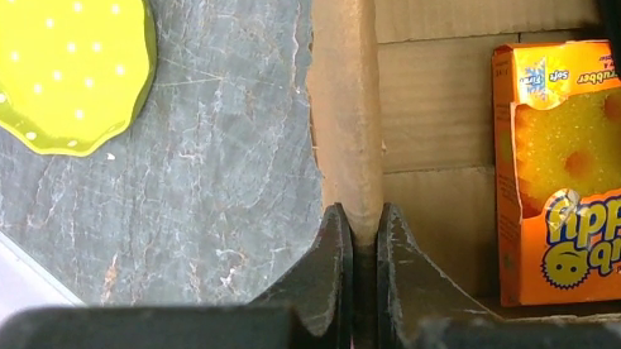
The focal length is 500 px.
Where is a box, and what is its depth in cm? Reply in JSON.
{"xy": [579, 239], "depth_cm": 25.7}
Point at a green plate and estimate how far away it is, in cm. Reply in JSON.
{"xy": [60, 56], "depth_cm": 41.5}
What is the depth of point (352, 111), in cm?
11.8
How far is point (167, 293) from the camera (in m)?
0.443
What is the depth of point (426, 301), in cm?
7.8
